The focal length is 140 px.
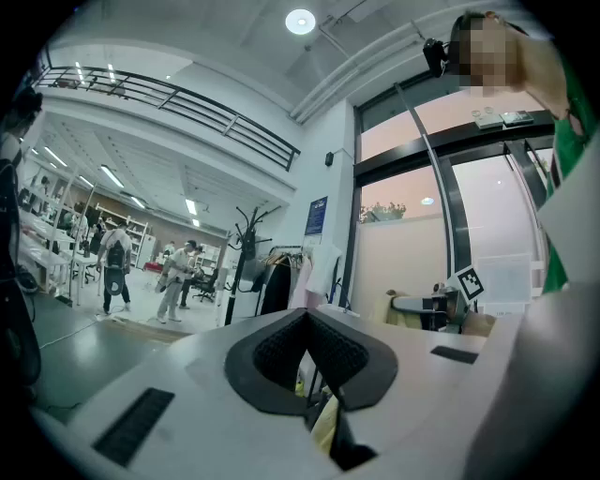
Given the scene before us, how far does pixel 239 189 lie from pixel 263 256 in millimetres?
1573

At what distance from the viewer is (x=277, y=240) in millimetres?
2232

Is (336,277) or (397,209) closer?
(336,277)

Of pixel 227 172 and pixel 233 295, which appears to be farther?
pixel 227 172

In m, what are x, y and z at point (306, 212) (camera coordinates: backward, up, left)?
(-1.819, 0.359, -0.050)

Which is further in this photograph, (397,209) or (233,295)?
(397,209)

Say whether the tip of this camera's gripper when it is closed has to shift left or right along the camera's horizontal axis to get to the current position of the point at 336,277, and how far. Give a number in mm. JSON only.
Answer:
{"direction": "right", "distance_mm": 242}

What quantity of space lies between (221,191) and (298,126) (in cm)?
243.7

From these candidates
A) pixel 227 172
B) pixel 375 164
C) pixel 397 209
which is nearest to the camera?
pixel 397 209

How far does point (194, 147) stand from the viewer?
4.658ft

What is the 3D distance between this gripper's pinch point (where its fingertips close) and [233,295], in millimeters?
1143

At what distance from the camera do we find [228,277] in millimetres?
2004

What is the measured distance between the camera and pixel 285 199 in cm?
226.2

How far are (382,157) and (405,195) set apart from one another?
537 millimetres

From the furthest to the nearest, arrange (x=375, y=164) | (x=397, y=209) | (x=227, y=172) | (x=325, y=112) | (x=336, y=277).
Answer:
(x=325, y=112)
(x=227, y=172)
(x=375, y=164)
(x=397, y=209)
(x=336, y=277)

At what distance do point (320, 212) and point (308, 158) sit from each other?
1.31 m

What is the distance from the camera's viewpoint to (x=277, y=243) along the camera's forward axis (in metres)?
2.20

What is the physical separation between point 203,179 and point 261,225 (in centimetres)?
157.5

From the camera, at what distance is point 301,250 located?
54.23 inches

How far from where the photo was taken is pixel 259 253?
2.01 meters

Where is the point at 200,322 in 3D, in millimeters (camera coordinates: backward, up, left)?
(-2386, -1756, 2175)

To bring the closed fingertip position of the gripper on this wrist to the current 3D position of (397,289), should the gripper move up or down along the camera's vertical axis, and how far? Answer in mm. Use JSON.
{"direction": "down", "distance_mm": 368}

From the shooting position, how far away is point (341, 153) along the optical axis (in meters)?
1.58

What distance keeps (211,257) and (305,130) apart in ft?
19.75

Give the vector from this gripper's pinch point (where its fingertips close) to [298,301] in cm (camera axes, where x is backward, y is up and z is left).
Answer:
(-87.9, -39.8, 3.5)

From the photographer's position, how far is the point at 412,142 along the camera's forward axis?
1.08 meters

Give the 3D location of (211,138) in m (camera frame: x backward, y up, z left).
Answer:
(-1.473, 1.373, 1.223)
